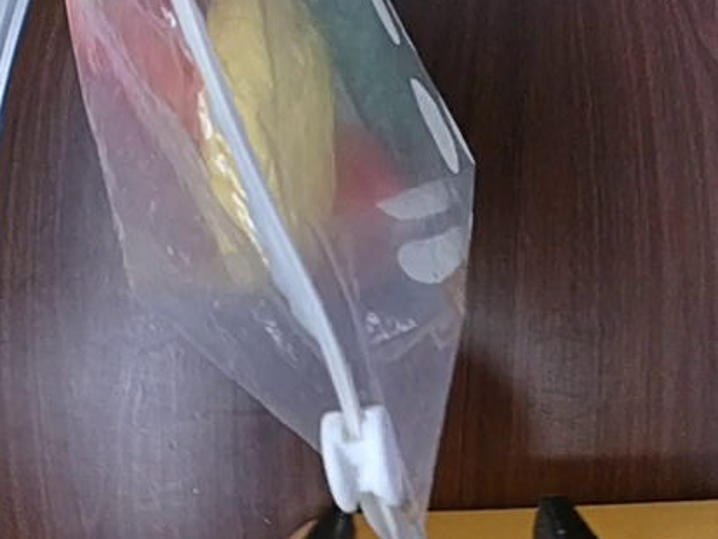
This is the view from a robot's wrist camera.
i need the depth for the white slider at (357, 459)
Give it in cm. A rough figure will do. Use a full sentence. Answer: The white slider at (357, 459) has a depth from the camera of 8 cm.
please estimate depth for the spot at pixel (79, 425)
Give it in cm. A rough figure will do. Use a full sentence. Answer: The spot at pixel (79, 425) is at a depth of 31 cm.
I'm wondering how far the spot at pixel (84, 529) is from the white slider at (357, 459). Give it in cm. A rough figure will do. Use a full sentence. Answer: The segment joining the white slider at (357, 459) and the spot at pixel (84, 529) has a length of 31 cm.
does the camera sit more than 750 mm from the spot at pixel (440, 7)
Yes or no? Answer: no
